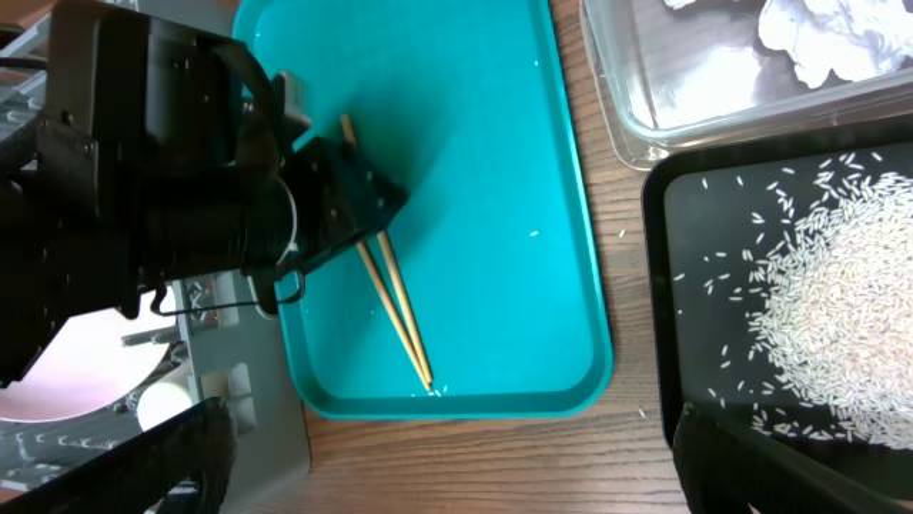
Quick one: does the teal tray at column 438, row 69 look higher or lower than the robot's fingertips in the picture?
In the picture, the teal tray at column 438, row 69 appears higher than the robot's fingertips.
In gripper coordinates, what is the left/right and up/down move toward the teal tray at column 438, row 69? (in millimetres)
You'd move 13 millimetres left and 53 millimetres up.
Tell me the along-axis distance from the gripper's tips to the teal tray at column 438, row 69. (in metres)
0.316 metres forward.
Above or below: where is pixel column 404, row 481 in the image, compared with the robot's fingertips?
Pixel column 404, row 481 appears below the robot's fingertips in the image.
